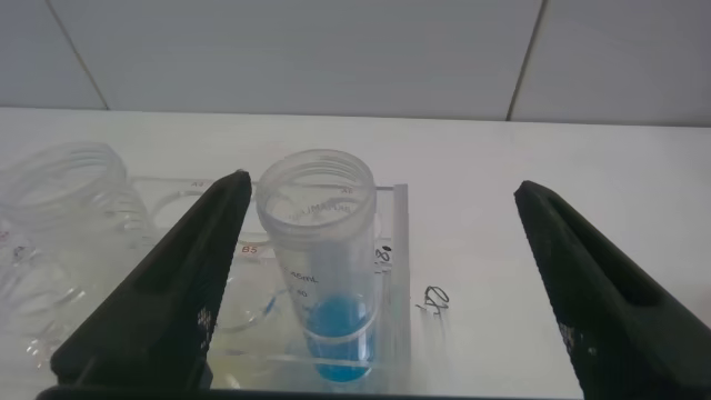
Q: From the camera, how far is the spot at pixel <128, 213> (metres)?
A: 0.253 metres
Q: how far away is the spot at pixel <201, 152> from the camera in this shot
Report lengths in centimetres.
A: 30.5 centimetres
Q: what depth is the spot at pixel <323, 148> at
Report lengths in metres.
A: 0.307 metres
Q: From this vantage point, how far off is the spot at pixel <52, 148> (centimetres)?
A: 31.1 centimetres
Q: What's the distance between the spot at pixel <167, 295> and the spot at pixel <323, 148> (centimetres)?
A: 24.2 centimetres
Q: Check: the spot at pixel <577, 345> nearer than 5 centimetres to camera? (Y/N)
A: N
